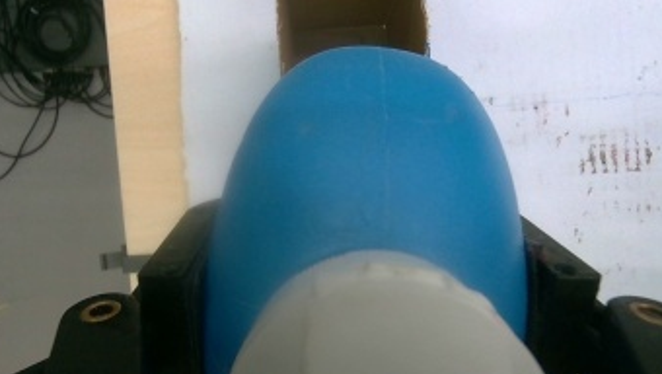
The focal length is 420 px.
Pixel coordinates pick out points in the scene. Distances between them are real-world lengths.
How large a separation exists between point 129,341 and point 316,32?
0.421 m

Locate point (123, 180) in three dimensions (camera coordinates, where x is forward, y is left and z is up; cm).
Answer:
(47.3, 23.9, 0.8)

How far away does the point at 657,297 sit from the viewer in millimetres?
462

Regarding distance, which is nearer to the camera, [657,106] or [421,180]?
[421,180]

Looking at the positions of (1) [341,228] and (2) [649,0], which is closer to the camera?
(1) [341,228]

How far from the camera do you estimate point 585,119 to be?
1.482ft

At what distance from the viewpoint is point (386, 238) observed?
68mm

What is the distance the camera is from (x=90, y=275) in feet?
3.716

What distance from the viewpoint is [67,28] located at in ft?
3.520

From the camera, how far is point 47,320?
3.750 ft

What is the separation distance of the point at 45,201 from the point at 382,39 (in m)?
1.108

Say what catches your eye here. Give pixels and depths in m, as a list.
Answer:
- bottle (370, 172): 0.071 m
- box (351, 12): 0.400 m

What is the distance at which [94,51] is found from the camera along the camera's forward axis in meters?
1.079

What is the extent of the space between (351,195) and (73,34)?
1.278 metres

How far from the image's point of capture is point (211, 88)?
0.455 meters

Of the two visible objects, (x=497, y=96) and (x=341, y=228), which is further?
(x=497, y=96)

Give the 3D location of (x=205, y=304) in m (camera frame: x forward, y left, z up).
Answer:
(0.075, 0.023, -0.021)

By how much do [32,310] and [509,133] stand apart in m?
1.313
